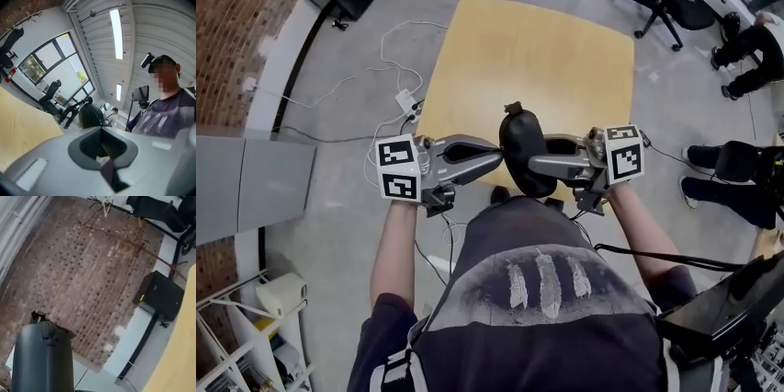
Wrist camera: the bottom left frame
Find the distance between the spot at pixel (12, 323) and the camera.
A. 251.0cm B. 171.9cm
B
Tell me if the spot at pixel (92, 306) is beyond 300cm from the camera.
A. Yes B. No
B
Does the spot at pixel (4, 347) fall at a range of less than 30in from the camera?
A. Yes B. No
B
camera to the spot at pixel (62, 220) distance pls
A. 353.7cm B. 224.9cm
B
